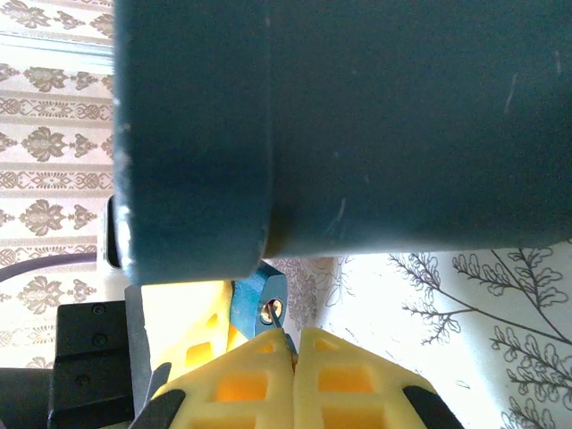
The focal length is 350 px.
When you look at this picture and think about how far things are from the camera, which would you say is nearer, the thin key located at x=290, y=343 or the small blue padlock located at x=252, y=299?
the thin key

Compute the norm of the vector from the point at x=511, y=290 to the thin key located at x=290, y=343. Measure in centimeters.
5.1cm

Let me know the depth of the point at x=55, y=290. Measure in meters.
0.638m

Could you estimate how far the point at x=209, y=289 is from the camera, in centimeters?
11.5cm

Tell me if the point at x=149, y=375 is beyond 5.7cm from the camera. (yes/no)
yes

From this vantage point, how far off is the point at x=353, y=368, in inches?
2.8in

